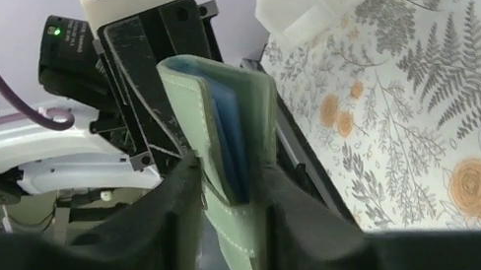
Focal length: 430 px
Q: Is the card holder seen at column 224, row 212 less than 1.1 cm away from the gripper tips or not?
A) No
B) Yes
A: A
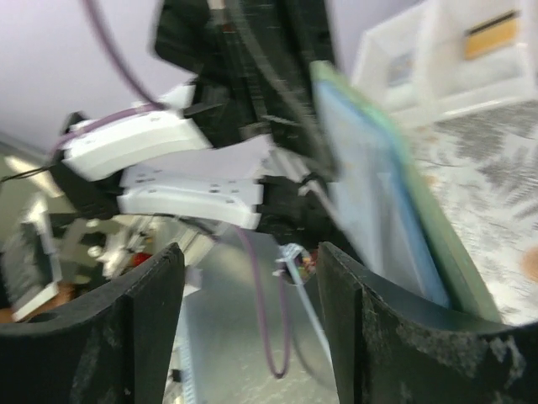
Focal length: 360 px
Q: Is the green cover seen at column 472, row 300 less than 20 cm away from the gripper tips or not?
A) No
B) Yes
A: B
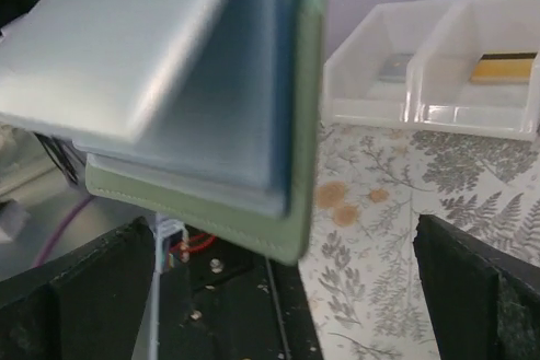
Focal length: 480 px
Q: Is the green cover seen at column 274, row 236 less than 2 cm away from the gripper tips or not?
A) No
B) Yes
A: A
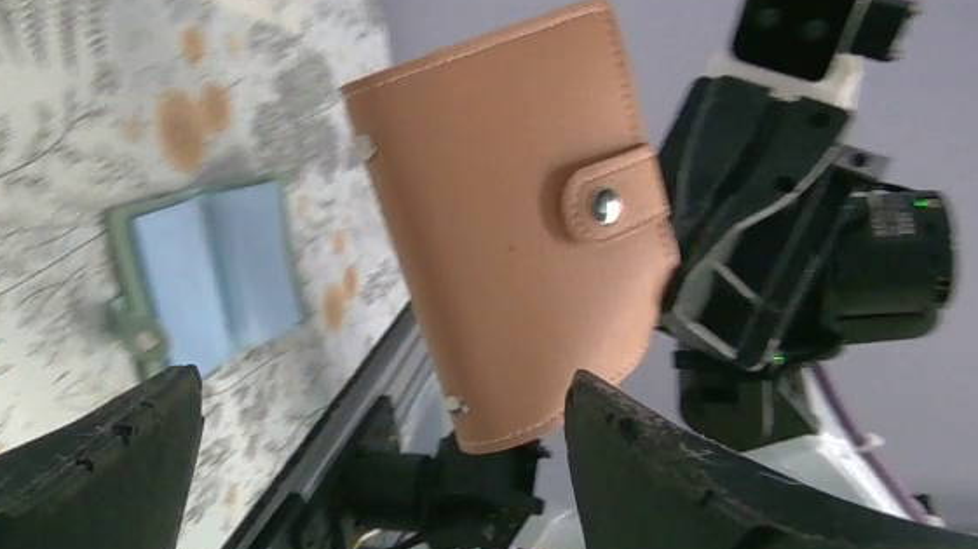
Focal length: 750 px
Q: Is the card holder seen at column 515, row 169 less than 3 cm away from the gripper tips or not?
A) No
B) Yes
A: A
